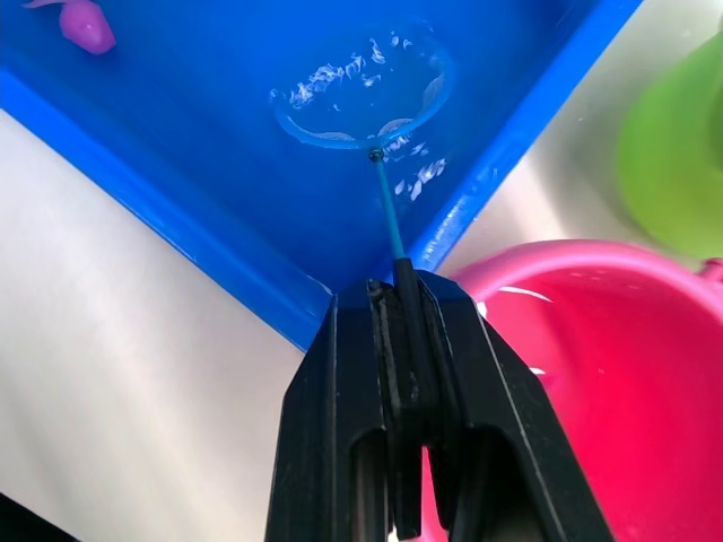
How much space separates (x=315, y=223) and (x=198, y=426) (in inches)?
4.27

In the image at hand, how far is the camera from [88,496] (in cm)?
20.1

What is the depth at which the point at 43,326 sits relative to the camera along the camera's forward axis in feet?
0.676

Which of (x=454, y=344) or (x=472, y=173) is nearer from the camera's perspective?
(x=454, y=344)

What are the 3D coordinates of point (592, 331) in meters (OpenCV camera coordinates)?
(0.095, 0.026, 0.180)

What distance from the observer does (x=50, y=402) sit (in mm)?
204

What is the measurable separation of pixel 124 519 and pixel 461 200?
0.674 ft

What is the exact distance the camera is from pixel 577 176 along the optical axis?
20.2cm

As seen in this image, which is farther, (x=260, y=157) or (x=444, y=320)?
(x=260, y=157)

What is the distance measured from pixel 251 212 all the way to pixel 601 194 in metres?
0.160

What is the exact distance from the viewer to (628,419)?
0.172 m

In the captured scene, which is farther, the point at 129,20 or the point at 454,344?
the point at 129,20

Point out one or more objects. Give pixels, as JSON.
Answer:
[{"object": "net", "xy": [358, 97]}]

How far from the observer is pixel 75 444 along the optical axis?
20.3 centimetres

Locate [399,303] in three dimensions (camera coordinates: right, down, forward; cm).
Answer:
(0.7, 0.6, 7.9)

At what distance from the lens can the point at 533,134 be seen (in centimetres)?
14.3

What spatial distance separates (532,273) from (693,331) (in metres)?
0.056

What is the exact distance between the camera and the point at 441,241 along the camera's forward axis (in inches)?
5.45
